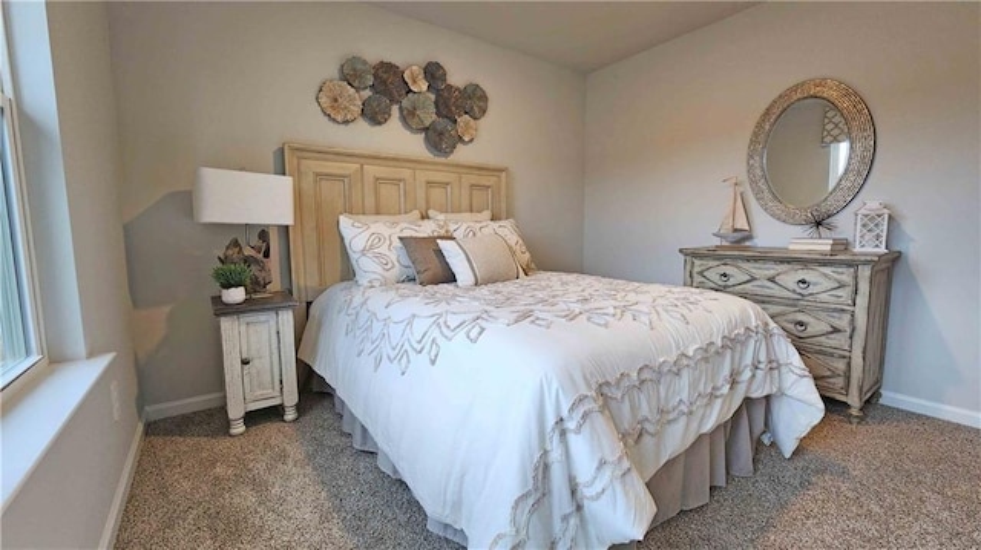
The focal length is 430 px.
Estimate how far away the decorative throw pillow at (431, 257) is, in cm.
243.9
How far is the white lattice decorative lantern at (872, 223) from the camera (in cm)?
242.0
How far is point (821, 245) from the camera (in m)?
2.47
